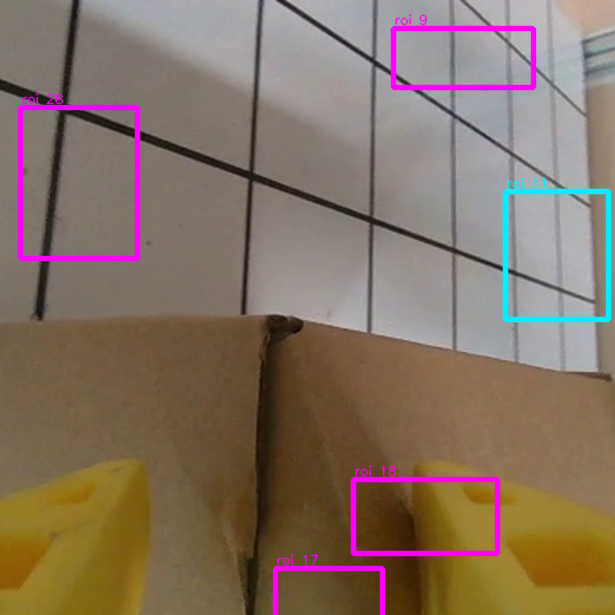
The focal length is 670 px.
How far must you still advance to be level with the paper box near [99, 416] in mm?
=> The paper box near [99, 416]: 33 millimeters.
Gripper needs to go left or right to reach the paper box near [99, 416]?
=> The paper box near [99, 416]? left.
